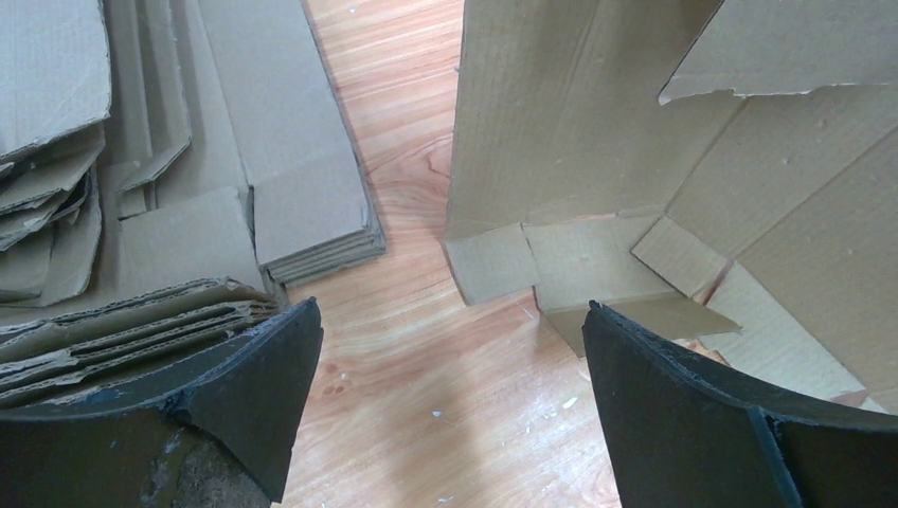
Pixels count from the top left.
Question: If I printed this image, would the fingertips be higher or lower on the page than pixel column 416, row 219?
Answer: lower

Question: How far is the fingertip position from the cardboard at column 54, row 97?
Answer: approximately 196 millimetres

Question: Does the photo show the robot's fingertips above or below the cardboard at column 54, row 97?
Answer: below

